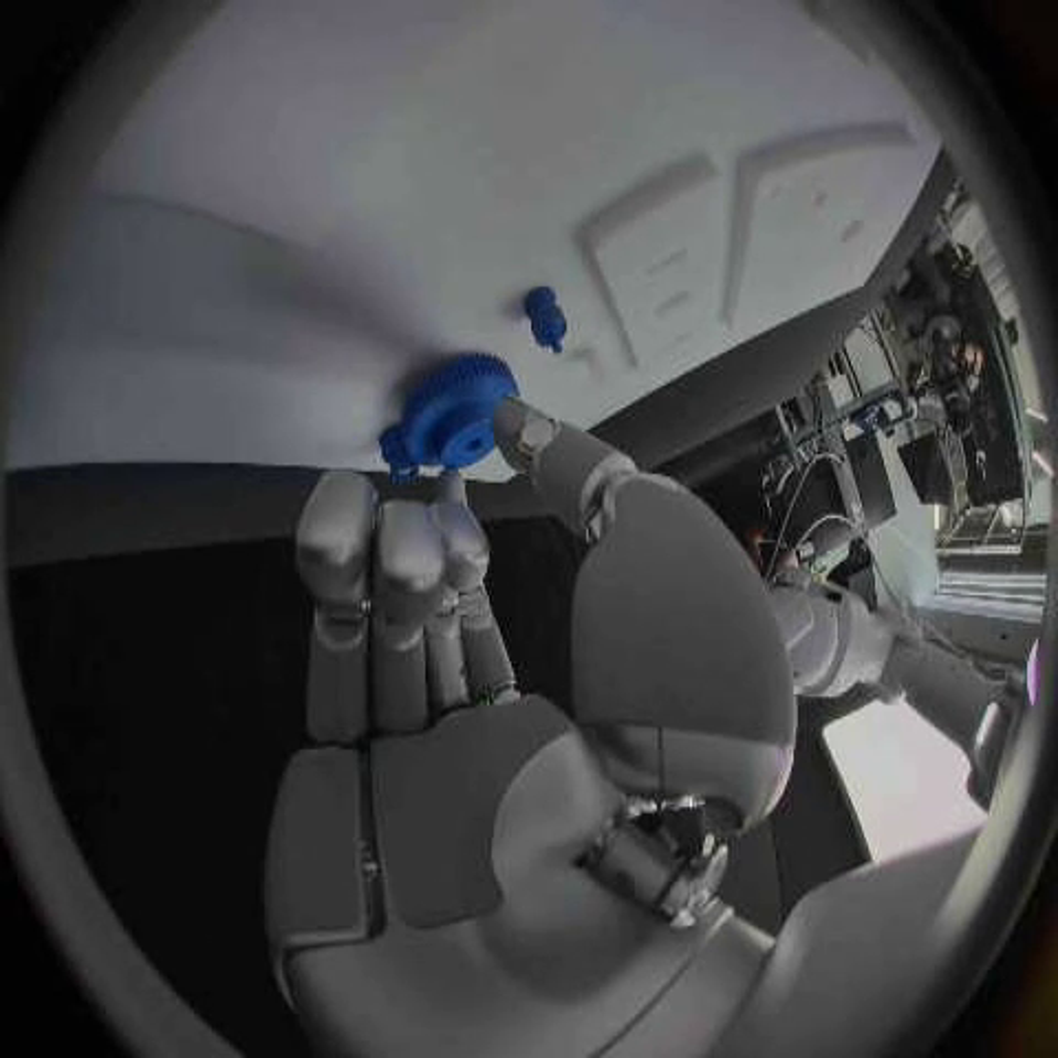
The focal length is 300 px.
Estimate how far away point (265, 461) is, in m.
0.12
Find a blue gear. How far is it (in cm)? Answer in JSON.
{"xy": [446, 419], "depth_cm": 12.9}
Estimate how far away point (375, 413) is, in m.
0.13
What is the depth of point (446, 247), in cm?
7.3
